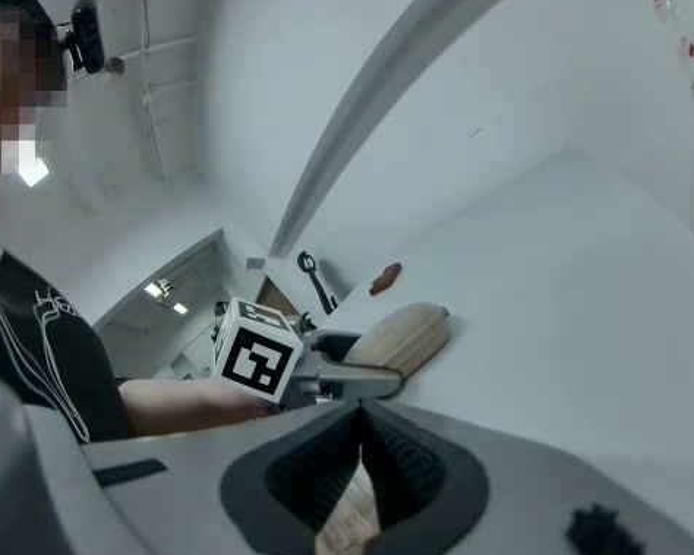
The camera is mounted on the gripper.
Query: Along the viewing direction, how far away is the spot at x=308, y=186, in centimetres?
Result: I'd estimate 142.5 cm.
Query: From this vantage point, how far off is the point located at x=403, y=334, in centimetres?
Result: I'd estimate 23.8 cm.
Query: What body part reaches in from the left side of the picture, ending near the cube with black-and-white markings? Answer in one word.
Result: Arm
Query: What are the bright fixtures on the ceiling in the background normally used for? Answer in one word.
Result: Lighting
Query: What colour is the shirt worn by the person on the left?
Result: The shirt is black with white markings.
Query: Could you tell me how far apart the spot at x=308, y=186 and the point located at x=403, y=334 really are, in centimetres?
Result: I'd say 140.2 cm.
